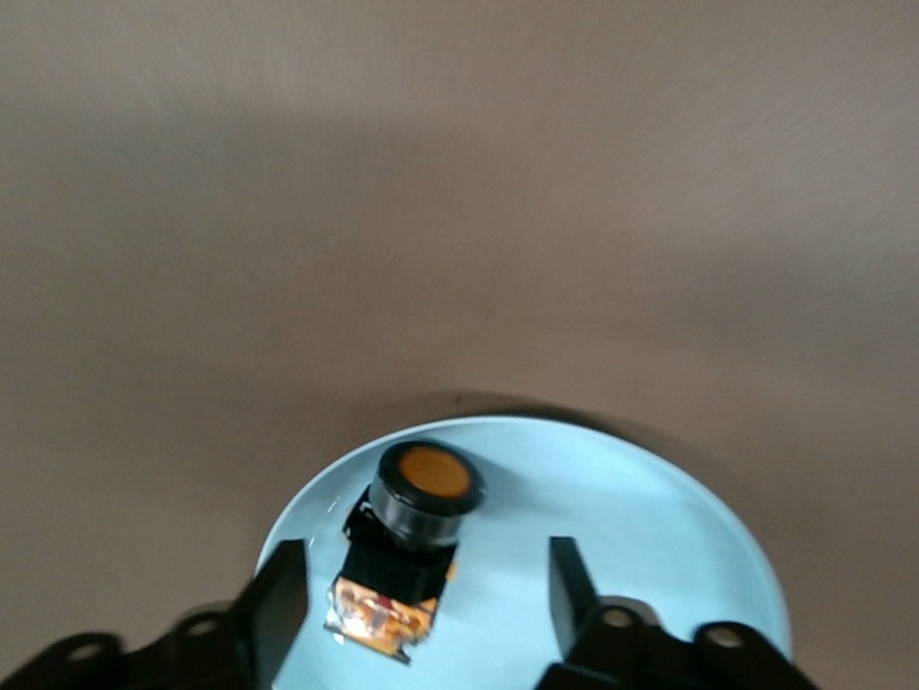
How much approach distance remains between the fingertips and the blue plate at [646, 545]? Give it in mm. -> 28
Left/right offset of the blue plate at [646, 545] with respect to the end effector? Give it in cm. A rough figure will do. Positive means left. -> -7
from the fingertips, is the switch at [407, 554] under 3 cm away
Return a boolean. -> true
